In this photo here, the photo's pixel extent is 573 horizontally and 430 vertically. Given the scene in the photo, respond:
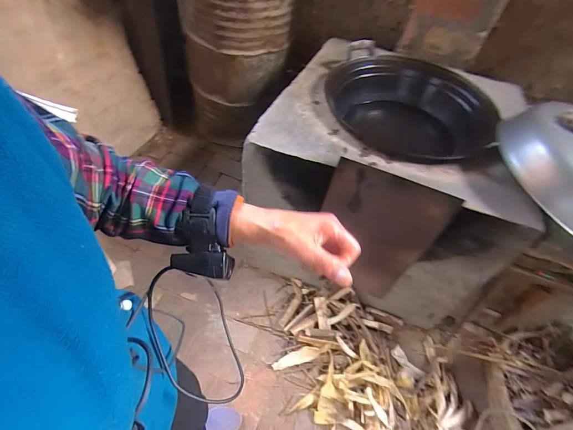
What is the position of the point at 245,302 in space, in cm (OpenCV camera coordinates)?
(-18.1, 38.5, 138.0)

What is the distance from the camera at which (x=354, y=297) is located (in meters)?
1.31

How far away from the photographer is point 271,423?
1099 millimetres

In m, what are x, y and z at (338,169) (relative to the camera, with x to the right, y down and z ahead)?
(0.145, -0.128, 0.882)

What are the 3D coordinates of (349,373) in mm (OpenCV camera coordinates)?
(238, 594, 1183)

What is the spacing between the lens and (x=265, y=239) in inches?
13.88

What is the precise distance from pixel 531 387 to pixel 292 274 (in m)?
0.91

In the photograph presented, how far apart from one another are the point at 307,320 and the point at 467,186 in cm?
77.6

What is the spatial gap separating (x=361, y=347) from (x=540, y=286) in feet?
2.06

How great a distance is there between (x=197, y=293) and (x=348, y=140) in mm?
914

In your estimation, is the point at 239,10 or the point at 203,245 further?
the point at 239,10

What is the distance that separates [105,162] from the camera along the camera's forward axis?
1.033 ft

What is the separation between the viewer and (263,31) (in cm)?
139.9

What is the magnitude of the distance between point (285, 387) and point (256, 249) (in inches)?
22.80

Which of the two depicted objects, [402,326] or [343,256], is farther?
[402,326]

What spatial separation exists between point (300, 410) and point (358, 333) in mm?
348

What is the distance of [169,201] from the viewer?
0.35m

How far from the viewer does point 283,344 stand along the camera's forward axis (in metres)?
1.27

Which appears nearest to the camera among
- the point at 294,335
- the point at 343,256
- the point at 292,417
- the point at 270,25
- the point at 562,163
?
the point at 343,256

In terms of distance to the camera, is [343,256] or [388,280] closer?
[343,256]

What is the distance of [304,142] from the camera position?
3.145 ft

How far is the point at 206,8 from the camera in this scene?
51.57 inches

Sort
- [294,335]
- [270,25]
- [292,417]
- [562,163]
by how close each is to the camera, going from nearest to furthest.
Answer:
[562,163]
[292,417]
[294,335]
[270,25]
